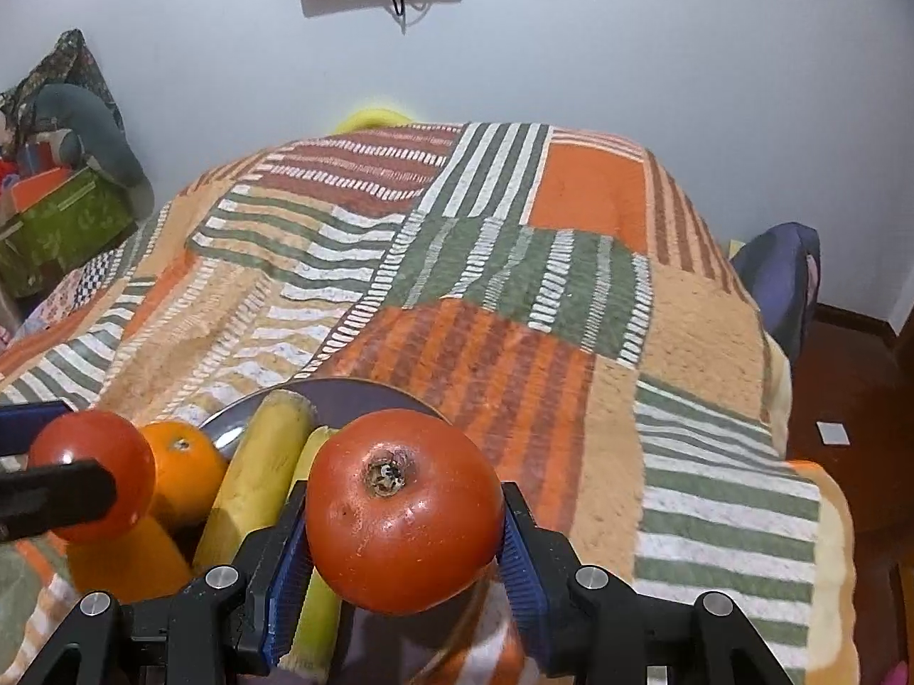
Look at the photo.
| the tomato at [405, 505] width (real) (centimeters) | 4 |
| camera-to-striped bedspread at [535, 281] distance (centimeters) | 29 |
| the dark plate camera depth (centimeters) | 15 |
